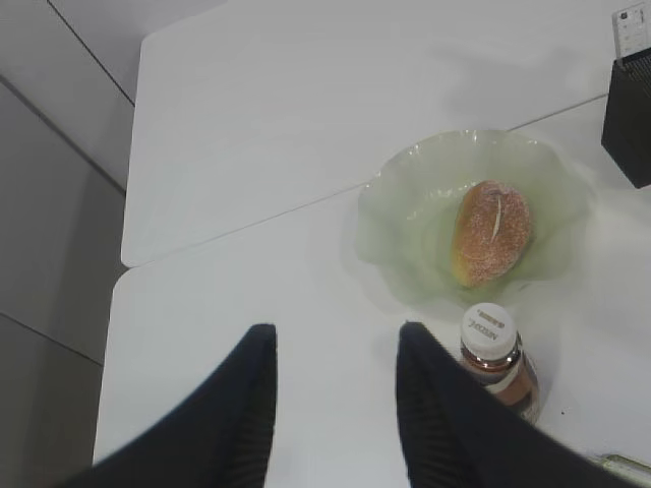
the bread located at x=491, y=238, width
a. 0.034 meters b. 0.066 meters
b. 0.066 meters
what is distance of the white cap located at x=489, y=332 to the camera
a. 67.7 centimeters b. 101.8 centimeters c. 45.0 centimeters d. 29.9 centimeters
d. 29.9 centimeters
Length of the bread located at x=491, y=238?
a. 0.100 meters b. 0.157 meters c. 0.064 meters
a. 0.100 meters
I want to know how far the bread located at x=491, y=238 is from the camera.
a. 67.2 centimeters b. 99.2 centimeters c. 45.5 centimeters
c. 45.5 centimeters
